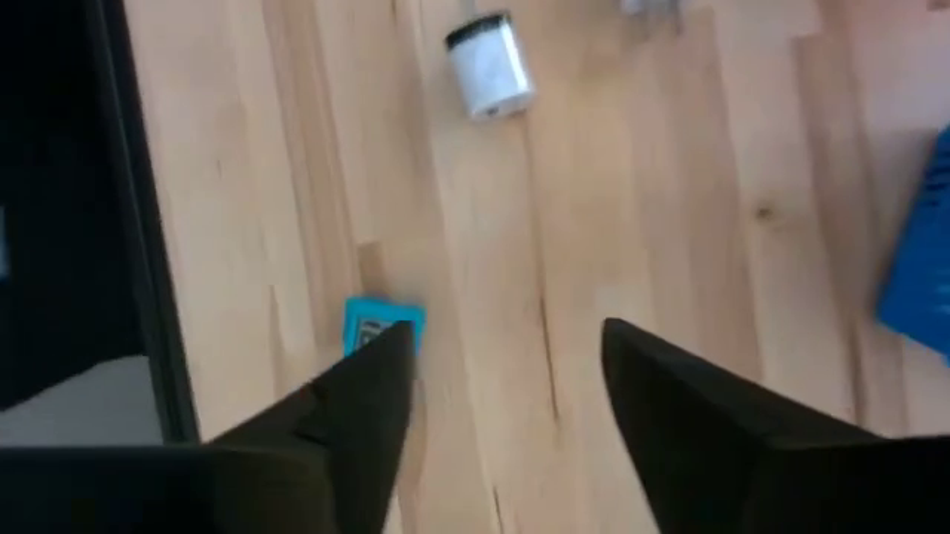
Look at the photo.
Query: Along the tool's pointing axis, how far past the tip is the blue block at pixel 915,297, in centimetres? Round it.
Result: 8
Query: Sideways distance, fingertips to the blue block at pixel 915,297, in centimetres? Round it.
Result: 17 right
